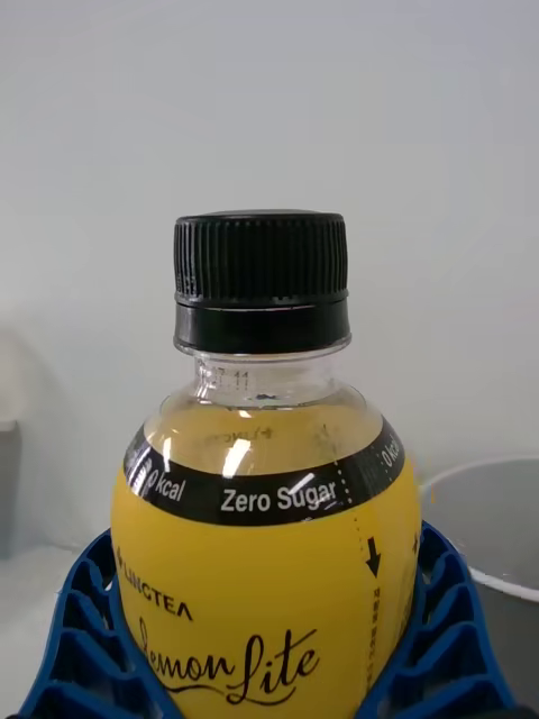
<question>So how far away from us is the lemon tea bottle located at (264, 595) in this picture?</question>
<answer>About 8cm.</answer>
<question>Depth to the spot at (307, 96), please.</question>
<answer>About 42cm.</answer>
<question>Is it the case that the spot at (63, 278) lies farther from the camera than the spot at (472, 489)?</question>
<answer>Yes.</answer>
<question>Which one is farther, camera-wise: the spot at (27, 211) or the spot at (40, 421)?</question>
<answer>The spot at (40, 421).</answer>
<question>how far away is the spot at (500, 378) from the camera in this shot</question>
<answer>About 38cm.</answer>
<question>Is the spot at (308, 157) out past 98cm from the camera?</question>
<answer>No.</answer>
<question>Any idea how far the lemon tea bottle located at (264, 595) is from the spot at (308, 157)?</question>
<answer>About 43cm.</answer>
